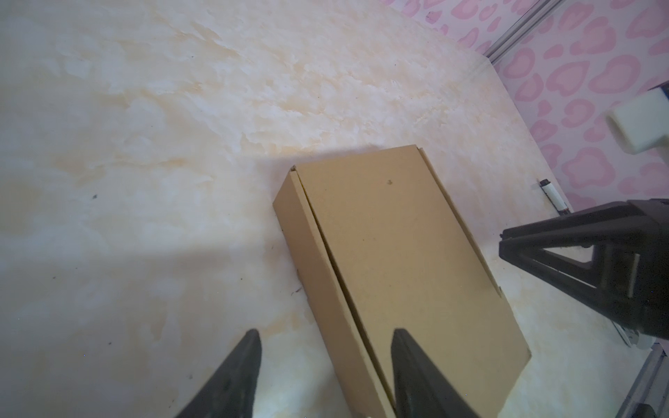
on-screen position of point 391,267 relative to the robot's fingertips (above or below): above
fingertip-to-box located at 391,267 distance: 8.5 centimetres
